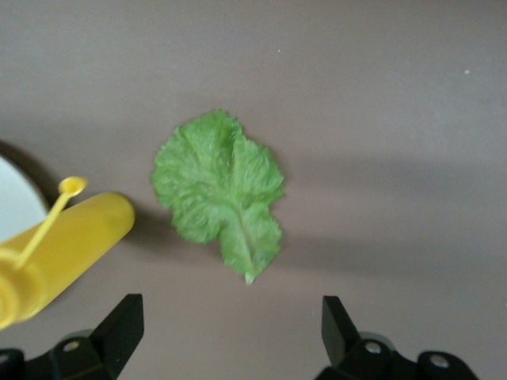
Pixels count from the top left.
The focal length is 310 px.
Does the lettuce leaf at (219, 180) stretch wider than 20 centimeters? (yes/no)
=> No
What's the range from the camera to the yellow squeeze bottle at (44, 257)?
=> Roughly 18.2 centimeters
